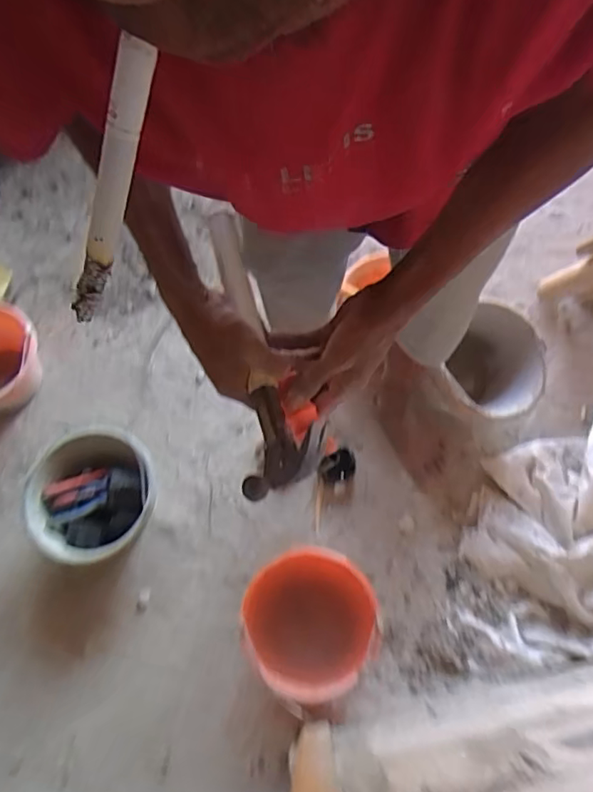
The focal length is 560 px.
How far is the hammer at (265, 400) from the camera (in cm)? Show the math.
Edges: (224, 208), (261, 500)
Real size parallel to the image plane ≈ 28.9 cm
Apparent size = √((261 − 224)² + (500 − 208)²) = 294 px
Distance from the camera = focal length × real size ÷ apparent size = 560 × 28.9 ÷ 294 = 55.0 cm
